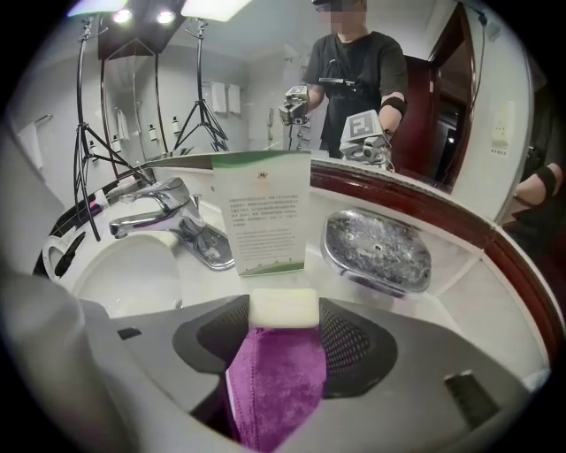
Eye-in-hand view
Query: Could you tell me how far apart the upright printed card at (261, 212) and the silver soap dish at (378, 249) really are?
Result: Somewhere around 11.6 cm.
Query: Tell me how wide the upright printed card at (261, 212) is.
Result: Looks like 9.0 cm.
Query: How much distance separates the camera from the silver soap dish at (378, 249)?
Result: I'd say 10.1 cm.
